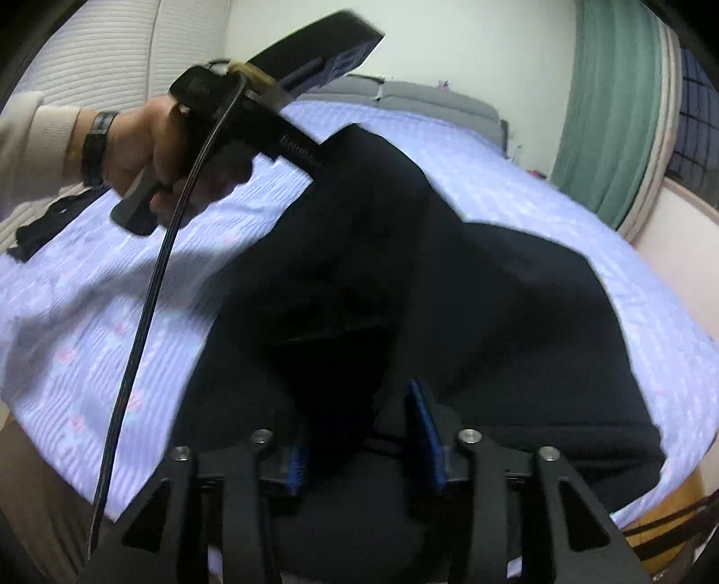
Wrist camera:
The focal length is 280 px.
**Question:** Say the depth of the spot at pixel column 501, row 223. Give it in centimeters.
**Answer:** 31.8 centimeters

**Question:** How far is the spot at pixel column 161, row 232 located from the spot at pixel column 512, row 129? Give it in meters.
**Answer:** 2.636 meters

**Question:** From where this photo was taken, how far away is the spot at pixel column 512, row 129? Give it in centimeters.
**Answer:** 177.1 centimeters

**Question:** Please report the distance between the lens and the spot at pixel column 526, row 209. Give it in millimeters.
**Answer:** 396 millimeters

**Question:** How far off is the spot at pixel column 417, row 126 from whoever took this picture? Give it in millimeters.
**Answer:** 1306 millimeters

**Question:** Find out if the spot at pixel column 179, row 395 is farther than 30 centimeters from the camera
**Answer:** no

